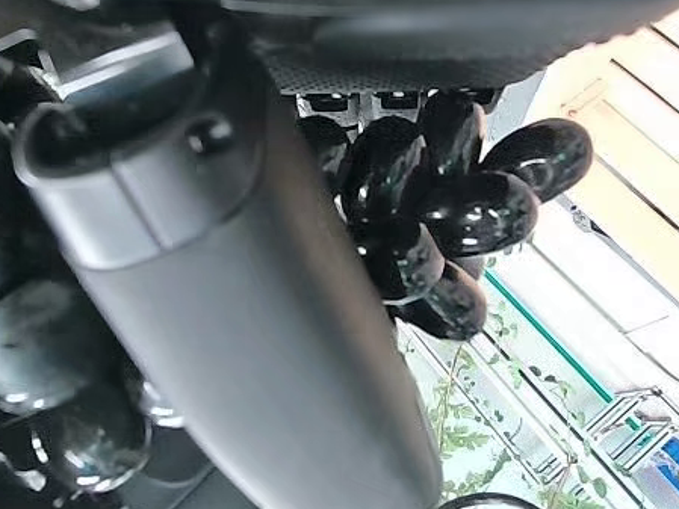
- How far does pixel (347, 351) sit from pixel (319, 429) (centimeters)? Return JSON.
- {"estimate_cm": 1.2}
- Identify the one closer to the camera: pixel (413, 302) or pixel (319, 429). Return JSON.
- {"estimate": "pixel (319, 429)"}
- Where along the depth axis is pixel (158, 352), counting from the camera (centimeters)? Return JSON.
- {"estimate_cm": 6.2}
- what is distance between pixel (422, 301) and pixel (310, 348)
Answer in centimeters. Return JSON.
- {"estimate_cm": 4.8}
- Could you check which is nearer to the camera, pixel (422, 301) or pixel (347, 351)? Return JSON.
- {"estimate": "pixel (347, 351)"}
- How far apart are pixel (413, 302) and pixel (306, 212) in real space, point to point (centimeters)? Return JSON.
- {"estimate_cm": 5.3}
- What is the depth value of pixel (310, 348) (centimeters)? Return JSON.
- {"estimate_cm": 6.4}
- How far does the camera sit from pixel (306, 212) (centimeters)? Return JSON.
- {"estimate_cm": 6.2}
